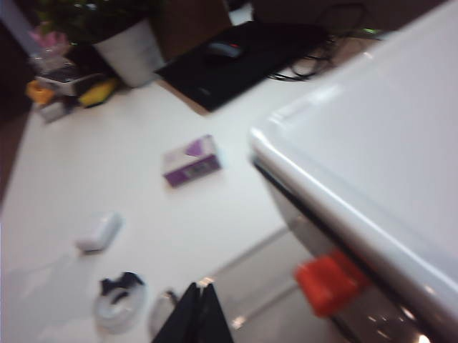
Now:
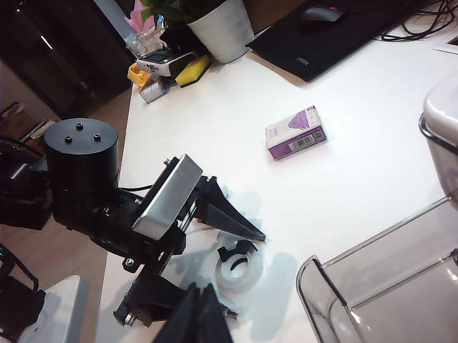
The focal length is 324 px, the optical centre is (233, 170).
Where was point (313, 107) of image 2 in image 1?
[210, 136]
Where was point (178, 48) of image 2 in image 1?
[84, 67]
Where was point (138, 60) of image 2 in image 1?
[38, 76]
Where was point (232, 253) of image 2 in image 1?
[115, 286]
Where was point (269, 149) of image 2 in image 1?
[166, 176]
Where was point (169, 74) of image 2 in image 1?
[72, 94]
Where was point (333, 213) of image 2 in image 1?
[219, 240]
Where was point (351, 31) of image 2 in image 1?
[248, 67]
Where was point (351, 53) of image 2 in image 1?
[249, 87]
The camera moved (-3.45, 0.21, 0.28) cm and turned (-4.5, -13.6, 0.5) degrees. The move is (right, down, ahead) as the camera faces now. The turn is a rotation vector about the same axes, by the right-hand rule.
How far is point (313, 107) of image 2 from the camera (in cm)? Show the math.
Same point in image 1: (210, 136)
Lens distortion: small
Without the rotation = (210, 136) rotated by (4.5, 13.6, -0.5) degrees = (287, 109)
Parallax in x = 287 − 313 = -26 px
Pixels from centre = 287 − 233 = 54 px
Depth = (focal length × move right − pixels from centre × move ahead) ÷ parallax = (324 × (-3.45) − 54 × 0.28) ÷ (-26) = (-1117.8 − 15.12) ÷ (-26) = -1132.92 ÷ (-26) = 43.6 cm
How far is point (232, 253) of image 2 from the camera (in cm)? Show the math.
Same point in image 1: (115, 286)
Lens distortion: small
Without the rotation = (115, 286) rotated by (4.5, 13.6, -0.5) degrees = (199, 253)
Parallax in x = 199 − 232 = -33 px
Pixels from centre = 199 − 233 = -34 px
Depth = (focal length × move right − pixels from centre × move ahead) ÷ parallax = (324 × (-3.45) − (-34) × 0.28) ÷ (-33) = (-1117.8 − (-9.52)) ÷ (-33) = -1108.28 ÷ (-33) = 33.6 cm
